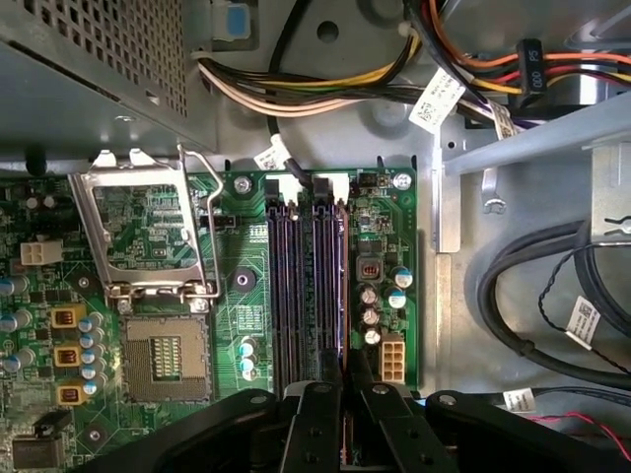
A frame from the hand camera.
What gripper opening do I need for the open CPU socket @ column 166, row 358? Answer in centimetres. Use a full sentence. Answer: The open CPU socket @ column 166, row 358 is approximately 4.0 centimetres in width.
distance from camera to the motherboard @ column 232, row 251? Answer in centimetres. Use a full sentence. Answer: From the viewpoint of this photo, the motherboard @ column 232, row 251 is 17.9 centimetres away.
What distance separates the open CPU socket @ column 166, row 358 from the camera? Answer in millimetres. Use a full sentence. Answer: From the viewpoint of this photo, the open CPU socket @ column 166, row 358 is 183 millimetres away.
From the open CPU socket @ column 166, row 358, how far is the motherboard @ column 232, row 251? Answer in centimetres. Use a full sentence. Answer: The distance separating the open CPU socket @ column 166, row 358 and the motherboard @ column 232, row 251 is roughly 6.0 centimetres.
